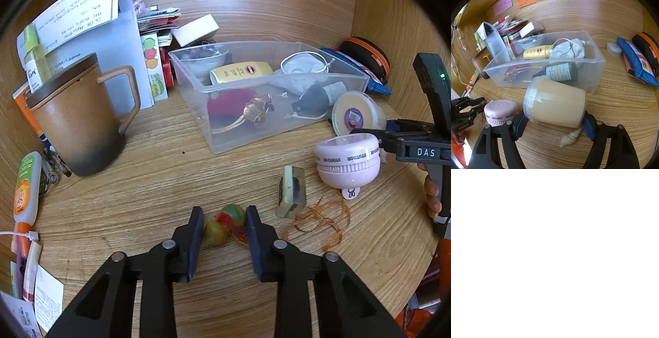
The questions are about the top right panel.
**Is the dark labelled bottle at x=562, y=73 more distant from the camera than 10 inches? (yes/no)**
no

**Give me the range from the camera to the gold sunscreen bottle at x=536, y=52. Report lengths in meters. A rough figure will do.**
0.22 meters

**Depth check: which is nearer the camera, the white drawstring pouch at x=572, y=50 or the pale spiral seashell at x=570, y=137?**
the pale spiral seashell

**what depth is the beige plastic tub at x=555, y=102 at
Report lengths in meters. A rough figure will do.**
0.08 meters

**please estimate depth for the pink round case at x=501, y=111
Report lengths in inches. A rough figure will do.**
3 inches

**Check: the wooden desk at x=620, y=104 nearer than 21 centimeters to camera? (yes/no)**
yes

